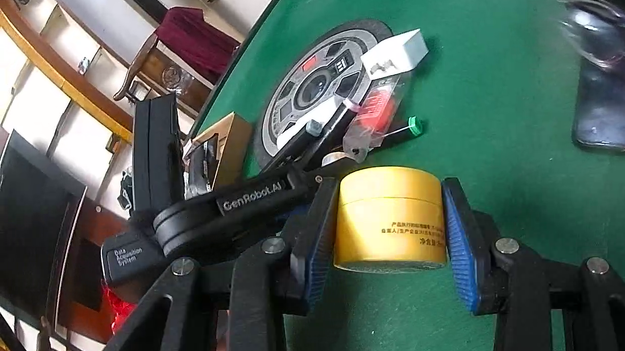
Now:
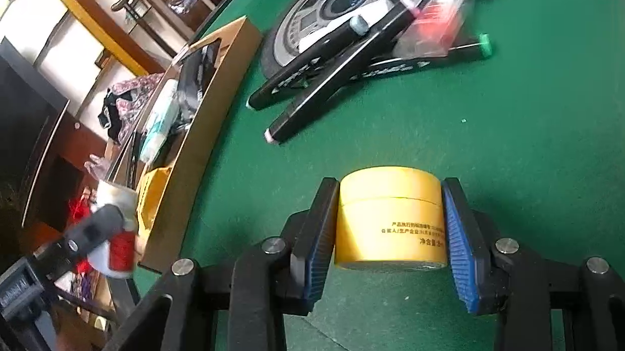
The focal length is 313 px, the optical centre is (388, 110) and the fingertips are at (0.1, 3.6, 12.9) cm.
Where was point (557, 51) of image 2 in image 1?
[476, 119]
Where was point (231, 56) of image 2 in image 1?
[229, 146]
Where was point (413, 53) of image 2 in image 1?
[357, 144]
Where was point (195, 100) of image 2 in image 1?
[205, 191]
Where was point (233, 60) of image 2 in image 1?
[231, 150]
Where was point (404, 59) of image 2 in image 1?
[350, 151]
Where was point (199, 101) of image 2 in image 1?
[208, 191]
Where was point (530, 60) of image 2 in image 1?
[453, 132]
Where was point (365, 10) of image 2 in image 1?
[320, 109]
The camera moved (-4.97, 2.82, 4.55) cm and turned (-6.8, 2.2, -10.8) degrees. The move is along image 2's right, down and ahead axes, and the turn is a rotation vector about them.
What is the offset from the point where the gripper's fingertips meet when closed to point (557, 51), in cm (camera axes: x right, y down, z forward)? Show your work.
Same point in image 1: (476, 119)
Lens distortion: too large to triangulate
Depth ≈ 16.8 cm
Right of the camera ≈ 10.2 cm
Down from the camera ≈ -3.6 cm
Offset = (right, down, depth) - fingertips = (10.2, -3.6, 16.8) - (0.1, 3.6, 12.9) = (10.1, -7.2, 3.9) cm
Between the fingers? no
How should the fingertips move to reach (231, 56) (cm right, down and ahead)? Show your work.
Same point in image 1: (229, 146)
Lens distortion: too large to triangulate
Depth ≈ 30.9 cm
Right of the camera ≈ -17.2 cm
Down from the camera ≈ -6.0 cm
Offset = (right, down, depth) - fingertips = (-17.2, -6.0, 30.9) - (0.1, 3.6, 12.9) = (-17.3, -9.6, 18.0) cm
Between the fingers? no
